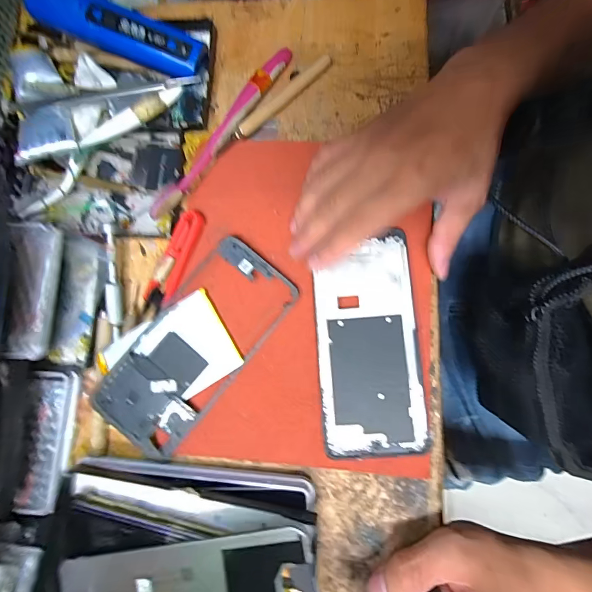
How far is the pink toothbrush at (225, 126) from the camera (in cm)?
30.6
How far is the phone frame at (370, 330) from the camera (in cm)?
27.2
